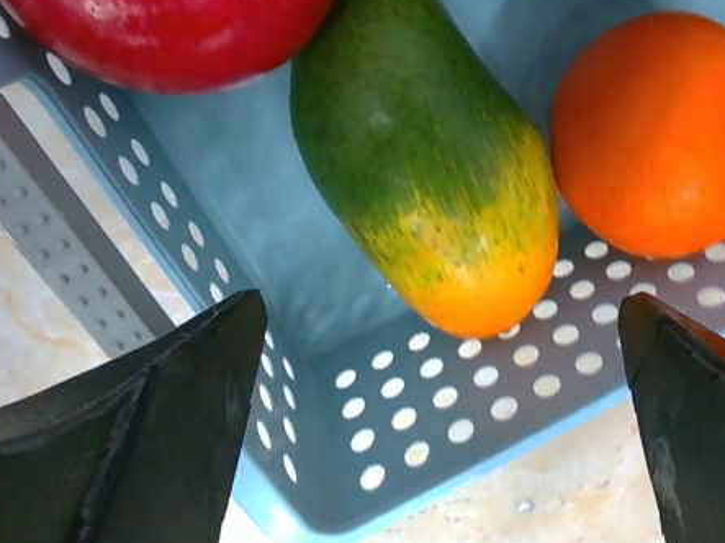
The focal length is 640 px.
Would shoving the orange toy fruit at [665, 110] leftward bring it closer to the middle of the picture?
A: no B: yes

B

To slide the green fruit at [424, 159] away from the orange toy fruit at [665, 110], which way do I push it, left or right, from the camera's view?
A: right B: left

B

